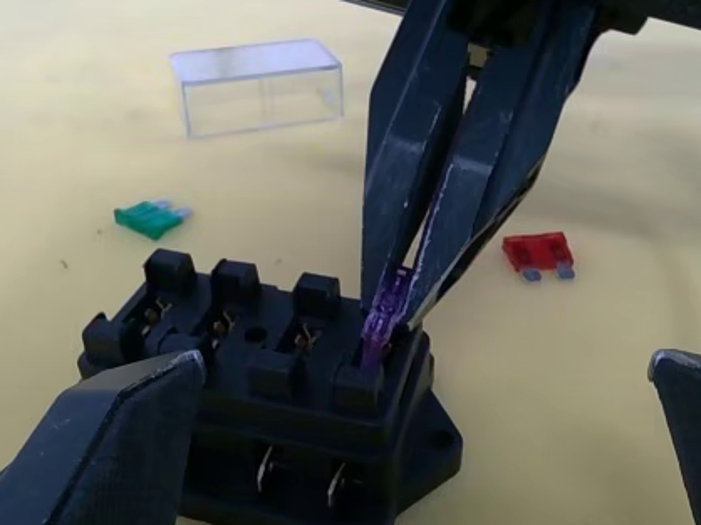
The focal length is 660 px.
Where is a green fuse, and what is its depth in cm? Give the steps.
Location: (146, 218)
Opposite edges: (114, 219), (186, 219)
Apparent size = 186 - 114 = 72 px
Physical size ≈ 2.5 cm
Distance = focal length · physical size / apparent size = 660 · 2.5 / 72 = 22.9 cm
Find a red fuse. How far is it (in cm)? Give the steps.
Location: (537, 252)
Opposite edges: (507, 258), (573, 255)
Apparent size = √((573 - 507)² + (258 - 255)²) = 66 px
Physical size ≈ 2.1 cm
Distance = focal length · physical size / apparent size = 660 · 2.1 / 66 = 21.0 cm
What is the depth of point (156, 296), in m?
0.15
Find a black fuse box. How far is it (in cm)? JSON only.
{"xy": [275, 406], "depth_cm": 12.4}
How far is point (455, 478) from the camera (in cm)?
14.5
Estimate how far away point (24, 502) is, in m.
0.06
